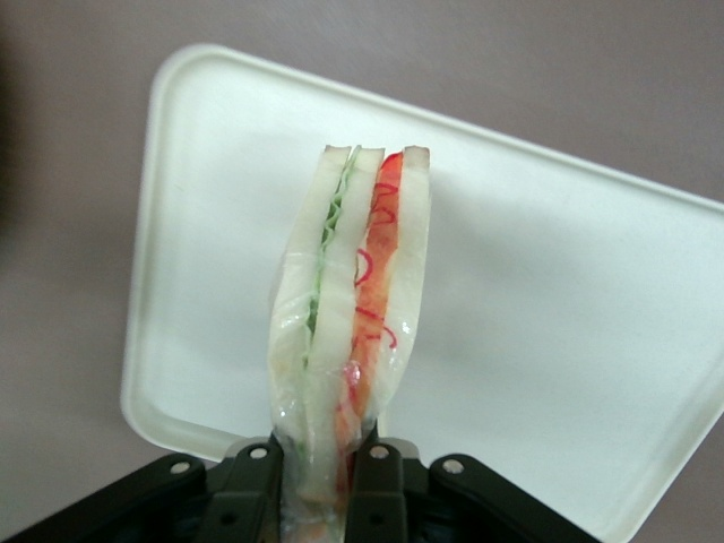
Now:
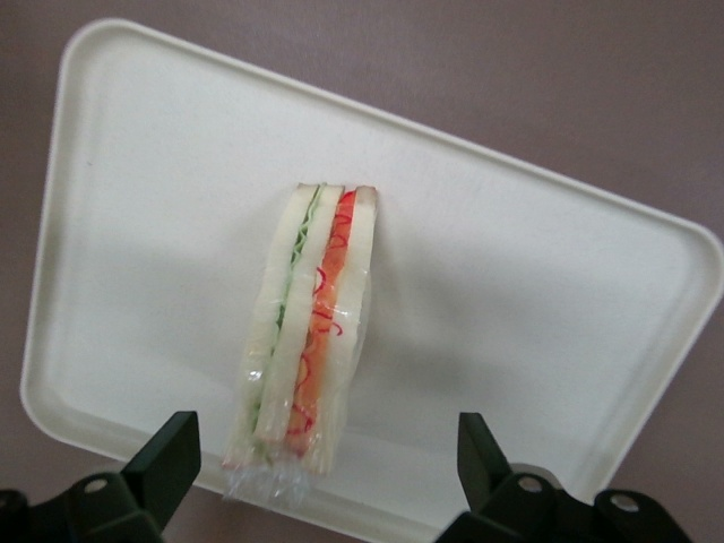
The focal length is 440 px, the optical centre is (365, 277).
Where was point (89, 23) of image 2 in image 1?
[178, 49]
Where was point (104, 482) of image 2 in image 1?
on the gripper
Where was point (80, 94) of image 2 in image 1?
[170, 121]
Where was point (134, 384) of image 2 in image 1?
[227, 392]
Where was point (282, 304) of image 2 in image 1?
moved
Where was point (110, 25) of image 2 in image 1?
[198, 51]
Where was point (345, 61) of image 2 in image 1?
[436, 75]
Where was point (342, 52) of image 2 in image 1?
[433, 66]
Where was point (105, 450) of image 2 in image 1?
[202, 453]
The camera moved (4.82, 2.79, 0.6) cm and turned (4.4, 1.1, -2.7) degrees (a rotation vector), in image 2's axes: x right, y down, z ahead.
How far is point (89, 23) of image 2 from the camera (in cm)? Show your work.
Match in image 1: (178, 49)
Lens distortion: small
Without the rotation = (178, 49) rotated by (-4.4, -1.1, 2.7) degrees = (185, 80)
Shift in x = 185 - 89 = 96 px
Pixels from centre = 185 - 365 = -180 px
Depth = (focal length * move right - pixels from centre * move ahead) / shift = (440 * 4.82 - (-180) * 0.6) / 96 = (2120.8 - (-108)) / 96 = 2228.8 / 96 = 23.2 cm
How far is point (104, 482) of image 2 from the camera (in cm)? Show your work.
Match in image 1: it moves with the camera, so can't triangulate
Estimated depth: about 10.5 cm
